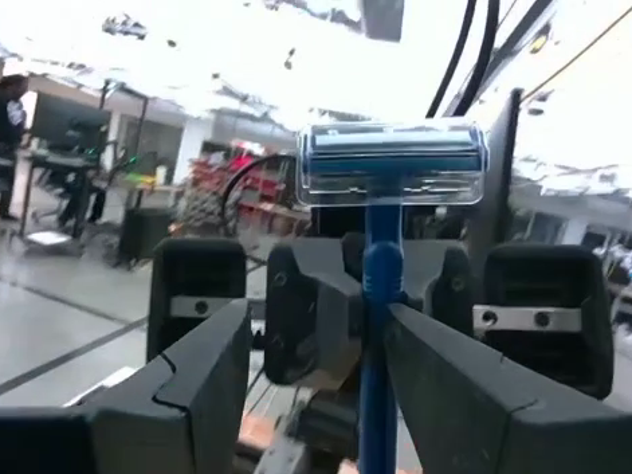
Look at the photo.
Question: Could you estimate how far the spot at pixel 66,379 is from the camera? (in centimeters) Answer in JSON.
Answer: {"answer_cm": 211}

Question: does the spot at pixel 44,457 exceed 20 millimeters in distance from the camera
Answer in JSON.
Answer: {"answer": true}

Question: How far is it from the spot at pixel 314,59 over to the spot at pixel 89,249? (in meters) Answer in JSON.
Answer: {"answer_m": 3.12}

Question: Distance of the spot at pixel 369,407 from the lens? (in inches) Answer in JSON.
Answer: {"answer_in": 5}

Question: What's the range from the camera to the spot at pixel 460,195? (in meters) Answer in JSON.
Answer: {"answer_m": 0.11}

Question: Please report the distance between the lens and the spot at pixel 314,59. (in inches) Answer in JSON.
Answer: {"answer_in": 185}

